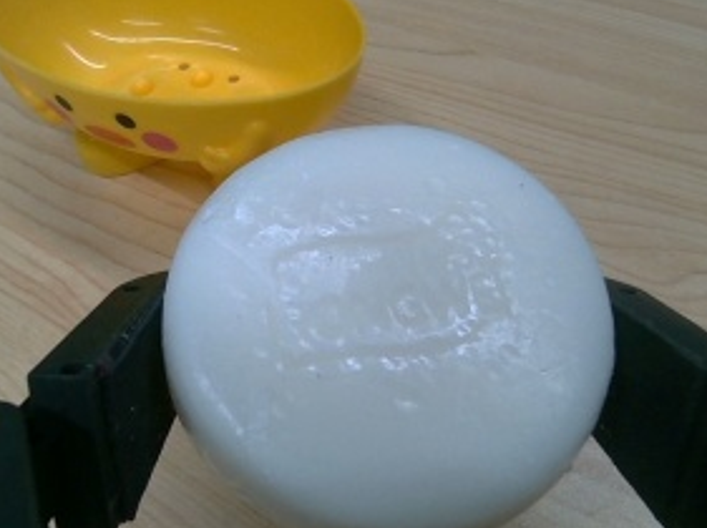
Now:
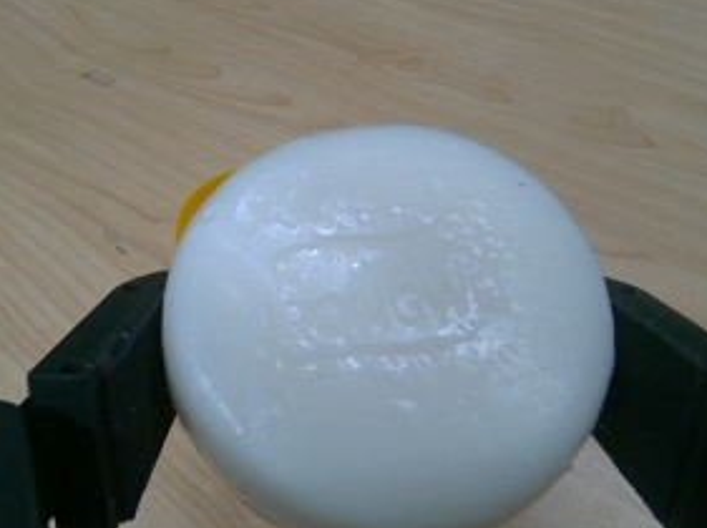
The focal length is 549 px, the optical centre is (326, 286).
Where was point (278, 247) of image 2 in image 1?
moved
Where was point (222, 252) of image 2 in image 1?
moved
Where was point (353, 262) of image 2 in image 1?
moved
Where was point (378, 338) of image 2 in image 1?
moved
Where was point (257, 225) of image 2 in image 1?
moved
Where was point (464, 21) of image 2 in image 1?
out of view
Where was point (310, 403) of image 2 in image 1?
moved
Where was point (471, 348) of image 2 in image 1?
moved
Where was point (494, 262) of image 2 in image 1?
moved
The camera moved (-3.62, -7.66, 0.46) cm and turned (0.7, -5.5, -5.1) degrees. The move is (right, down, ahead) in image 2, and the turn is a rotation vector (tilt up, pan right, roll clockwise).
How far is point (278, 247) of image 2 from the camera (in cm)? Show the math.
Same point in image 1: it moved, so can't triangulate
Depth by eye ≈ 7.6 cm
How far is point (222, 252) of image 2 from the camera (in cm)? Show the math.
Same point in image 1: it moved, so can't triangulate
Depth by eye ≈ 7.7 cm
